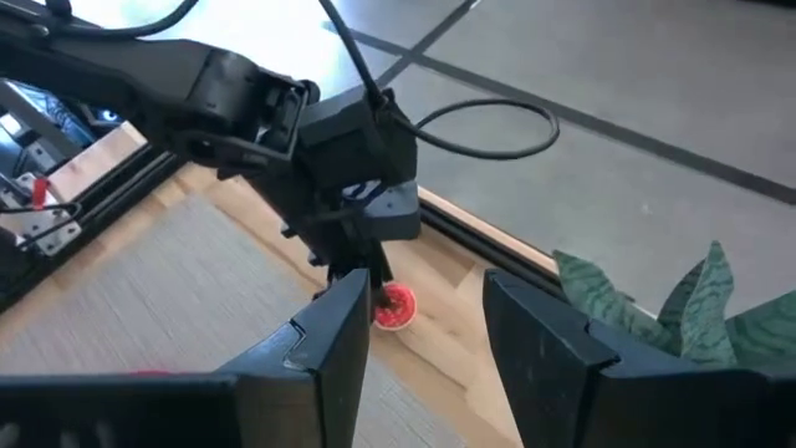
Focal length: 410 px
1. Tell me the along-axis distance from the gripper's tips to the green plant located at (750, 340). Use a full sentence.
In the gripper's forward direction, the gap from the tips to the green plant located at (750, 340) measures 10.0 centimetres.
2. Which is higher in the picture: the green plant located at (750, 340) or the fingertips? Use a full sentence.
In the picture, the fingertips appear higher than the green plant located at (750, 340).
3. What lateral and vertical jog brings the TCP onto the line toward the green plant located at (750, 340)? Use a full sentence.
Getting the TCP in line with the green plant located at (750, 340) takes 19.5 centimetres to the right and 9.0 centimetres down.
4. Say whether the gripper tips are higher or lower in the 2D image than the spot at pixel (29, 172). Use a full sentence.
In the 2D image, the gripper tips appear lower than the spot at pixel (29, 172).
